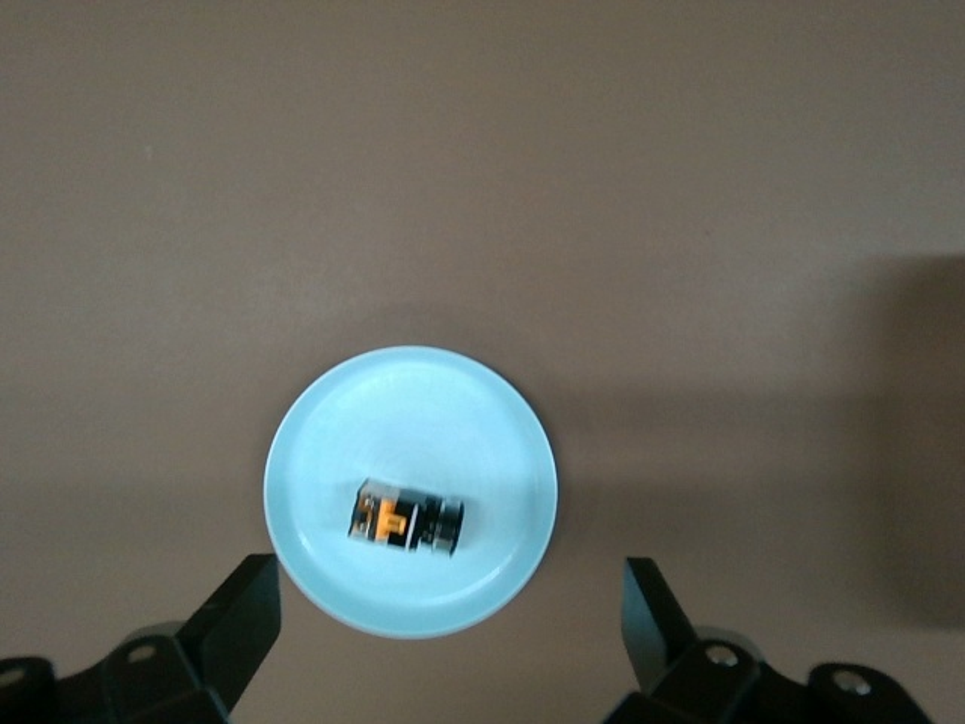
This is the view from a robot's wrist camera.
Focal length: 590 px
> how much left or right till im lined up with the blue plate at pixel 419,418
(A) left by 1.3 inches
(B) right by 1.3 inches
(A) left by 1.3 inches
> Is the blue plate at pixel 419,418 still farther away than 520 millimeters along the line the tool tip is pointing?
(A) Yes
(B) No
(B) No
